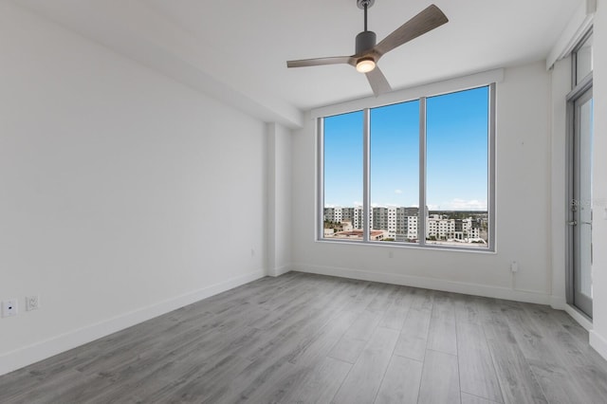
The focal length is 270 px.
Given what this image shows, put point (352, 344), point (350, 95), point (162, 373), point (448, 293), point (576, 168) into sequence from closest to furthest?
point (162, 373) → point (352, 344) → point (576, 168) → point (448, 293) → point (350, 95)

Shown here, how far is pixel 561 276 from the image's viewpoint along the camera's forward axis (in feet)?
10.2

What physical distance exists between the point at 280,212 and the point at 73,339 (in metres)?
3.11

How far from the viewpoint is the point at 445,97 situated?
399cm

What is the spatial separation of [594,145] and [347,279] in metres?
3.27

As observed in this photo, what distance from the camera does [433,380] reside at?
184 centimetres

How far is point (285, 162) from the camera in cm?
498

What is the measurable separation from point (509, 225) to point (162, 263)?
13.7 ft

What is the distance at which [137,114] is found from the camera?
279 centimetres

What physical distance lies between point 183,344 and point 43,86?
2.36 m

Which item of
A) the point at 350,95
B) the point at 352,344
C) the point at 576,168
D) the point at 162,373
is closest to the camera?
the point at 162,373

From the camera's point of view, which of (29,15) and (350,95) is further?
(350,95)

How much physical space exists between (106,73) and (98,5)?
598 millimetres

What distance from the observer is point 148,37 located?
2.41 meters

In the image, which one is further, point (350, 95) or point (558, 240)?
point (350, 95)

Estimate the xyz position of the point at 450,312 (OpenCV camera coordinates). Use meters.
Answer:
(1.63, 1.22, 3.03)

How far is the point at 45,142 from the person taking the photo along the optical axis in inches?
84.3

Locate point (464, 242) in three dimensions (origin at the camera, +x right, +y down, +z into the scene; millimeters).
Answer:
(2265, 568, 3850)

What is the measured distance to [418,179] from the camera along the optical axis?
415cm

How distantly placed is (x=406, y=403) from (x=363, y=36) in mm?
2566

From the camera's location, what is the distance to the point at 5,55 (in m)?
1.96

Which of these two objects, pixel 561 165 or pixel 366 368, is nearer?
pixel 366 368

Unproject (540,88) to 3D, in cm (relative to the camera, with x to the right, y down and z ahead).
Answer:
(283, -136, 327)
